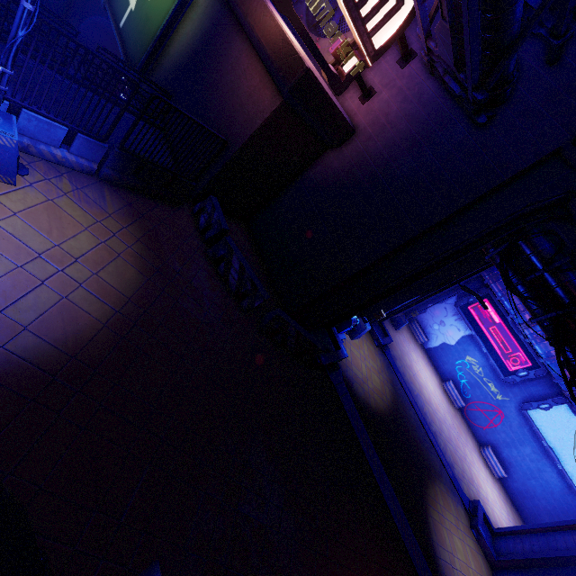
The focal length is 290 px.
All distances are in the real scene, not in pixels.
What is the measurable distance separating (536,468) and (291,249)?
89.7 ft

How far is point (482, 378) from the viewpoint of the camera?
2495 cm

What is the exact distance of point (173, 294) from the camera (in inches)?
305

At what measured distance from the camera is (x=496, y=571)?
13758mm

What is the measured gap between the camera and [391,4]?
7.66 metres

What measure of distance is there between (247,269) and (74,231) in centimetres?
466

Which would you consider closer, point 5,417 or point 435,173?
point 5,417

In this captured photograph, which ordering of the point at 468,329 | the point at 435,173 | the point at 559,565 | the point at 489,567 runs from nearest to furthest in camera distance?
1. the point at 435,173
2. the point at 559,565
3. the point at 489,567
4. the point at 468,329

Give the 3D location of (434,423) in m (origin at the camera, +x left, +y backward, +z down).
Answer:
(-9.42, -18.55, 8.72)

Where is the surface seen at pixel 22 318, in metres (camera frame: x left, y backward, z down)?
(4.58, -4.97, 0.52)

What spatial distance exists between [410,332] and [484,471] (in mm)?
11409

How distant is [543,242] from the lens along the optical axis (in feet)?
34.1

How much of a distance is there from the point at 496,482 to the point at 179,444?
90.6 feet

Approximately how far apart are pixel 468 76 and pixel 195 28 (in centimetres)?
1027

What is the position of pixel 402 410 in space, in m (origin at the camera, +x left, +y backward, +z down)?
(-6.24, -15.66, 6.68)

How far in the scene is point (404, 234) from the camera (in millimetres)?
9180

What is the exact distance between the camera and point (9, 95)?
18.8ft

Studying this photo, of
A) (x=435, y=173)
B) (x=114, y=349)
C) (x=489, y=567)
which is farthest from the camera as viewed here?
(x=489, y=567)

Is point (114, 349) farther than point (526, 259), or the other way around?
point (526, 259)

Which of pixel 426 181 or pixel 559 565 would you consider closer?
pixel 426 181

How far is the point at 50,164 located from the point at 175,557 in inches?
343

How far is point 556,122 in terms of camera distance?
7.29 metres

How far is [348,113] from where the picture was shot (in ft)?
34.6
